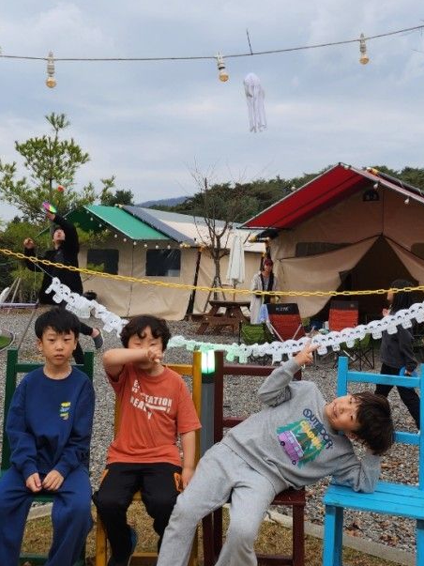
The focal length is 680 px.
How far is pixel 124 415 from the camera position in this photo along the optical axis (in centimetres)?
301

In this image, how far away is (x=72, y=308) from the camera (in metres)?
6.22

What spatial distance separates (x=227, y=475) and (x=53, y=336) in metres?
0.92

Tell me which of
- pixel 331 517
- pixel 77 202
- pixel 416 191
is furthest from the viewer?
pixel 77 202

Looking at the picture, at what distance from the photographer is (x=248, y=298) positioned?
1534 cm

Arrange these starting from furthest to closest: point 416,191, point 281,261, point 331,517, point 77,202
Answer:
point 77,202 → point 281,261 → point 416,191 → point 331,517

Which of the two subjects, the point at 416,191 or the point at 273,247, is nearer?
the point at 416,191

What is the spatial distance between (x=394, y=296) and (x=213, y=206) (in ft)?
50.8

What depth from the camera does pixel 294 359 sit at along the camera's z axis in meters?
2.97

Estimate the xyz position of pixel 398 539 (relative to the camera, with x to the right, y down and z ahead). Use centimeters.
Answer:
(98, 134, 369)

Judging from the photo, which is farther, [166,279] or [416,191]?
[166,279]

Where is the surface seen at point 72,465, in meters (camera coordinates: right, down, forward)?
(-0.57, 0.74, 2.87)

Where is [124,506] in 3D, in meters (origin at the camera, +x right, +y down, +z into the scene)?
(-0.35, 0.89, 2.81)

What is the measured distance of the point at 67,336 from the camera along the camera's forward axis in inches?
116

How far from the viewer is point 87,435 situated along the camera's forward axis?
9.77 feet

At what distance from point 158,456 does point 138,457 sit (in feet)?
0.27

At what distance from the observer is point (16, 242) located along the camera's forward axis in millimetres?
10500

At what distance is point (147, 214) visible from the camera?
17798 mm

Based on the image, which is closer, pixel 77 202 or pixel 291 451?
pixel 291 451

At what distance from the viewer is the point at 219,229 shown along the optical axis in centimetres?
1858

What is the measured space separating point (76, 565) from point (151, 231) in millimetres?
14091

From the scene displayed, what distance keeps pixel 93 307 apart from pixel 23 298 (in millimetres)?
15054

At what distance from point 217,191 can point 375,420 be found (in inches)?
945
